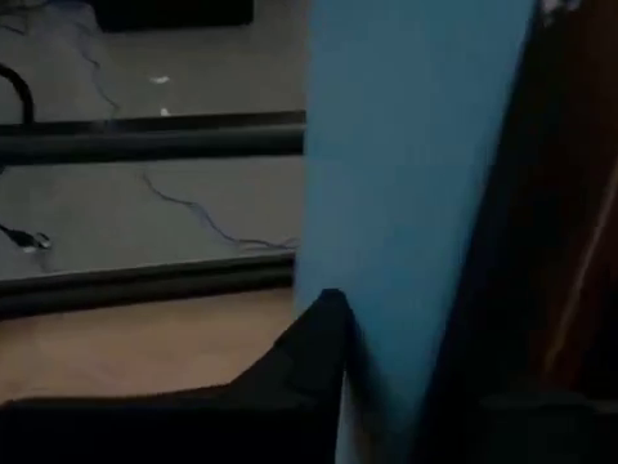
Operator: What's the depth to the thin blue-covered book at (406, 193)? Answer in meters.
Robot: 0.072m
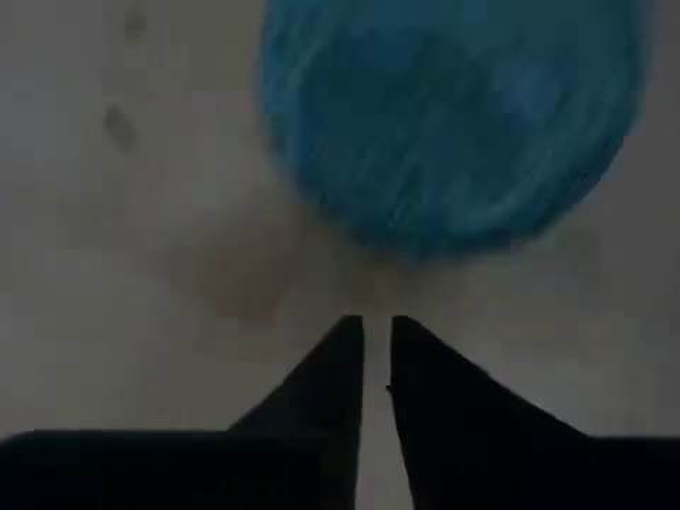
Operator: What's the depth to the spot at (121, 149)? Answer in meters.
Robot: 0.117m
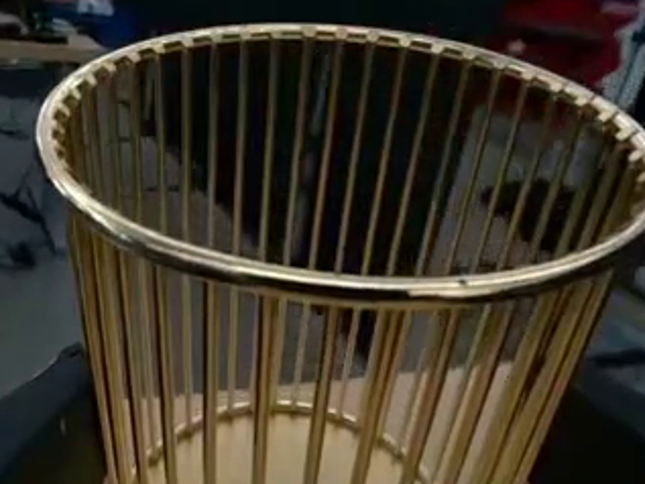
Operator: What's the depth to the spot at (72, 367)? Answer in meters.
Robot: 0.091m
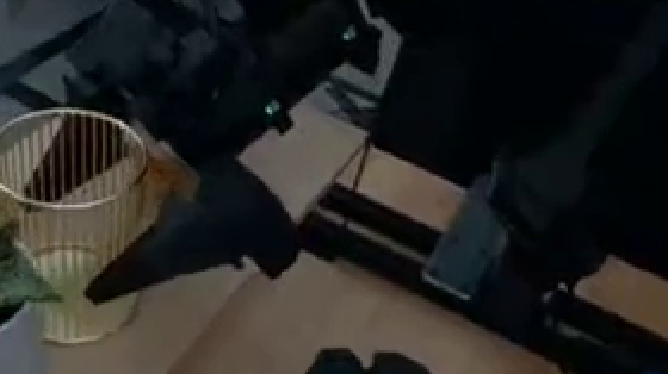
Operator: What's the depth to the spot at (5, 310)? Answer in meters.
Robot: 0.336m
